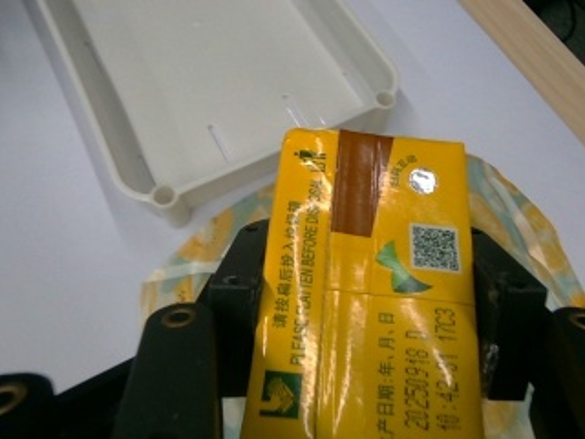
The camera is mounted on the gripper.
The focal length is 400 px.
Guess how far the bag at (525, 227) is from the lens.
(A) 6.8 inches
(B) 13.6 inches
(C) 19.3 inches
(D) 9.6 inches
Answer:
(D) 9.6 inches
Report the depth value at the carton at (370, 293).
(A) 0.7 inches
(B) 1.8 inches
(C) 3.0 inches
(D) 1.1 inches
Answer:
(C) 3.0 inches
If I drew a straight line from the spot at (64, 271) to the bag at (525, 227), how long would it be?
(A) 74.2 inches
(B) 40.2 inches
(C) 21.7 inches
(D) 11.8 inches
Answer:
(D) 11.8 inches
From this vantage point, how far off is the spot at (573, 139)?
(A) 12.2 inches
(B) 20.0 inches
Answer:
(A) 12.2 inches
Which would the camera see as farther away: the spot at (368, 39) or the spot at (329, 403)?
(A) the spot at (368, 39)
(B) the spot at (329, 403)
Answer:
(A) the spot at (368, 39)
